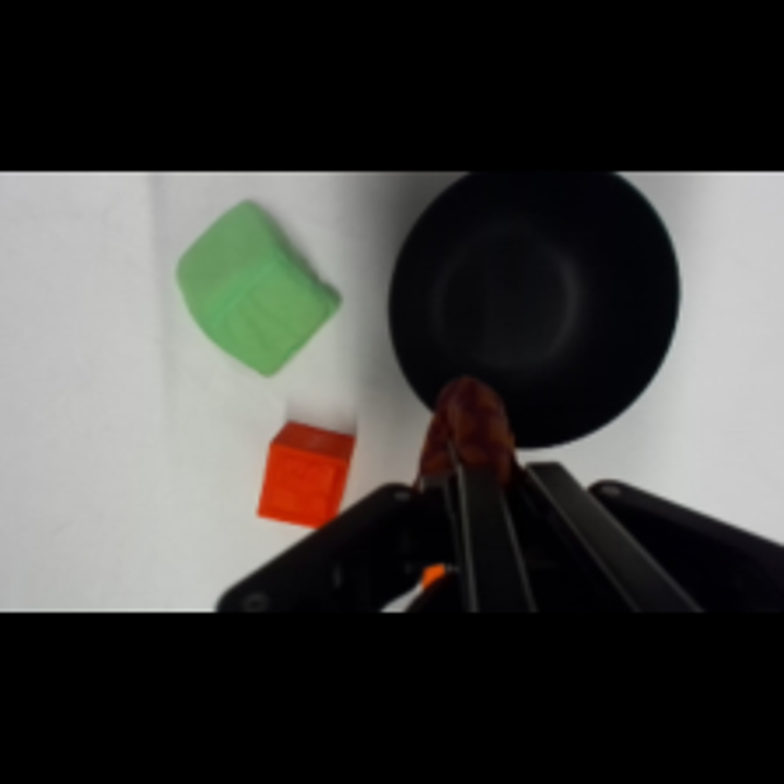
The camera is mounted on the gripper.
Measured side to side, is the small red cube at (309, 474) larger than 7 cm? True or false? False
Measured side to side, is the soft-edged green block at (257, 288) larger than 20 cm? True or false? False
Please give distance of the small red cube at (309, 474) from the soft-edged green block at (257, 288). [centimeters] About 13.0 cm apart.
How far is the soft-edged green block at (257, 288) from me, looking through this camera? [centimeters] About 27.8 cm from the camera.
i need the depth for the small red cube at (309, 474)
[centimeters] It's about 29.4 cm away.
